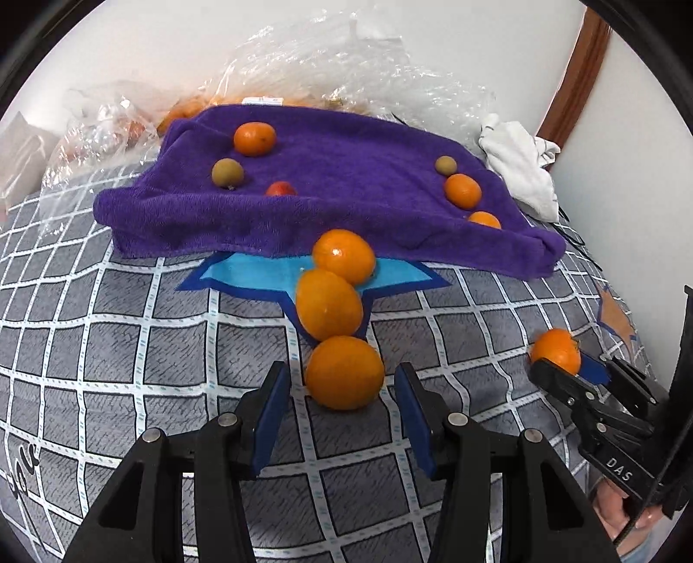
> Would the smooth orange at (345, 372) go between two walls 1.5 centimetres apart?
no
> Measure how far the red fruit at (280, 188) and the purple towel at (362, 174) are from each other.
approximately 10.4 centimetres
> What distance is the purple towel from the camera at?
approximately 23.4 centimetres
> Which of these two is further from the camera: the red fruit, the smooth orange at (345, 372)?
the red fruit
